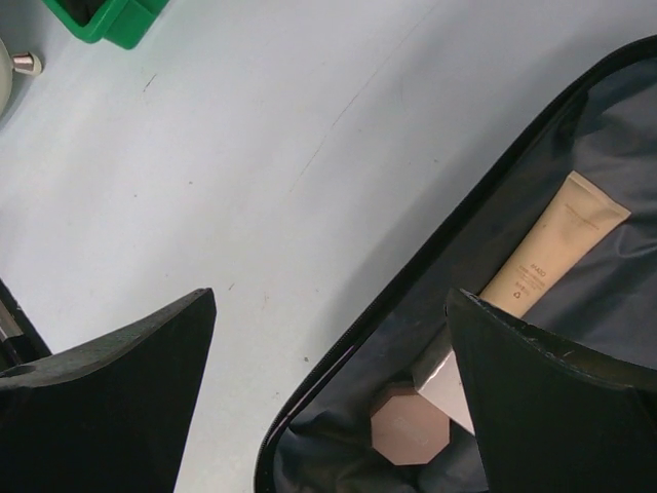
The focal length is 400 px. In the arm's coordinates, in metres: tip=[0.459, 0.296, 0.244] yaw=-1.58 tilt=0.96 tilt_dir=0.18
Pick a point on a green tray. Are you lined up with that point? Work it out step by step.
Green tray: pixel (121, 21)
Where the gripper would land if lowered vertically: (394, 278)
Error right in the image ≈ -0.263 m
Error up in the image ≈ 0.257 m
Image right, in the arm's axes = (cos(yaw), sin(yaw)) = (cos(-1.58), sin(-1.58)) = (-0.009, -1.000)
Image up, in the arm's axes = (-sin(yaw), cos(yaw)) = (1.000, -0.009)
Move = error right * image right + error up * image up = -0.263 * (-0.009, -1.000) + 0.257 * (1.000, -0.009) = (0.259, 0.261) m
Target = tip + move = (0.459, 0.296) + (0.259, 0.261) = (0.718, 0.557) m
Distance to move = sqrt(0.259^2 + 0.261^2) = 0.368 m
Lined up (within 0.02 m)? 0.368 >= 0.02, so no
